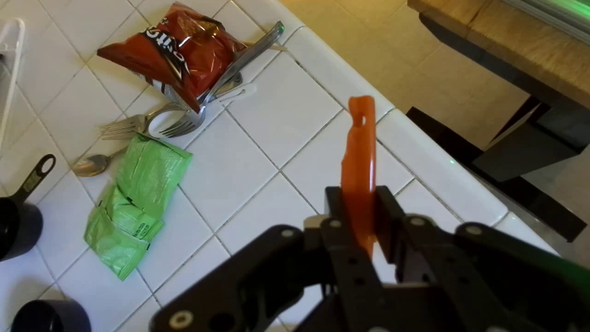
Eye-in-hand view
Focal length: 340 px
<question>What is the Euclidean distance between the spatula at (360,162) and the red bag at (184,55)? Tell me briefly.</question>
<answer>Just about 34.8cm.</answer>
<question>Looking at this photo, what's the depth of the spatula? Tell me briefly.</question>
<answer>15.7cm.</answer>
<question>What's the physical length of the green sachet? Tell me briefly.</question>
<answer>Estimated 17.2cm.</answer>
